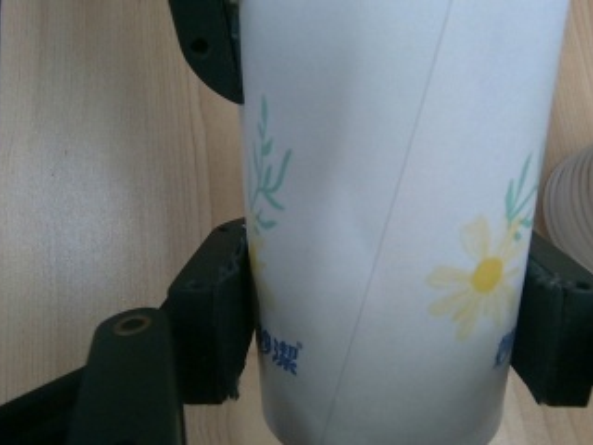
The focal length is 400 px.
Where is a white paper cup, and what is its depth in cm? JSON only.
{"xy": [397, 88], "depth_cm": 5.3}
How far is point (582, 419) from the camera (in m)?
0.18
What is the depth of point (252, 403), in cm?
16.2
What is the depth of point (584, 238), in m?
0.18
